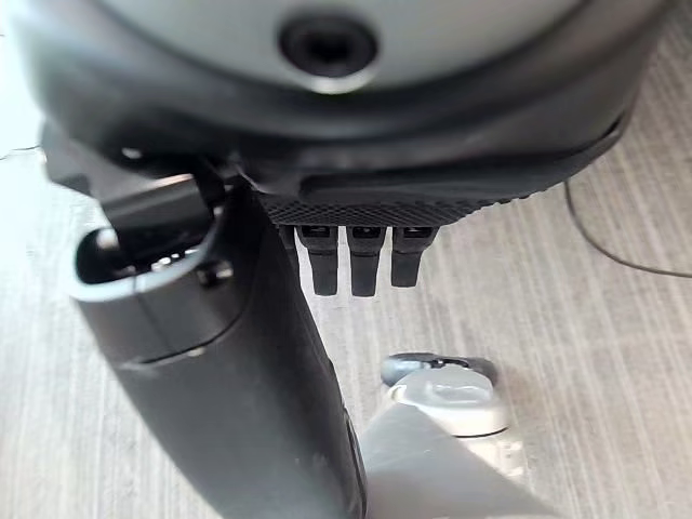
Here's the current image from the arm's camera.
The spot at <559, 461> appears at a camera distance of 514 mm.
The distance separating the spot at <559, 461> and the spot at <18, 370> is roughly 1166 mm.
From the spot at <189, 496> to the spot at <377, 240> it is 694 mm.
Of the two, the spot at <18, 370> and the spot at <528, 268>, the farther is the spot at <18, 370>.
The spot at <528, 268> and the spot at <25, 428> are 1120 mm apart.
